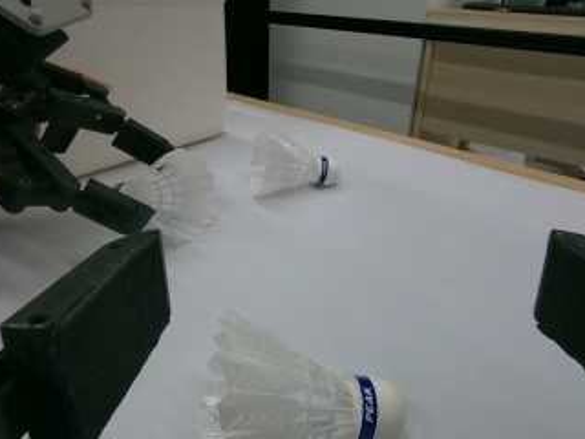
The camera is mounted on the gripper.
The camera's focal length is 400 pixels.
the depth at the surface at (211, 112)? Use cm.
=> ~45.8 centimetres.
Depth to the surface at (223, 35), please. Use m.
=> ~0.433 metres.
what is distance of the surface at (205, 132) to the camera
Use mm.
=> ~463 millimetres.
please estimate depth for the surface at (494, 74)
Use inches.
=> ~51.2 inches.
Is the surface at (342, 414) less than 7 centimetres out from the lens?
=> Nope.
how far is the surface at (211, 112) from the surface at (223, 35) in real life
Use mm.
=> ~83 millimetres.
